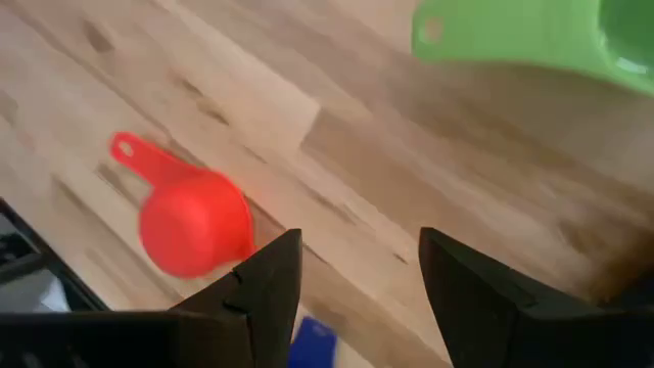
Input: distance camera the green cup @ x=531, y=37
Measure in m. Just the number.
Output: 0.131
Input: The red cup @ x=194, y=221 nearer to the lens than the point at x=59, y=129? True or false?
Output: True.
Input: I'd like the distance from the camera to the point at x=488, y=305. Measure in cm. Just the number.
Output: 6.7
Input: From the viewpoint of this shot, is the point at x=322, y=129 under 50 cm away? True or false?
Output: True.
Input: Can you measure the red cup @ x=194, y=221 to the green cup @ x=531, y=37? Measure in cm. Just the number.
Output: 20.6
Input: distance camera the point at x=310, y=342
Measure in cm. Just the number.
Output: 24.8
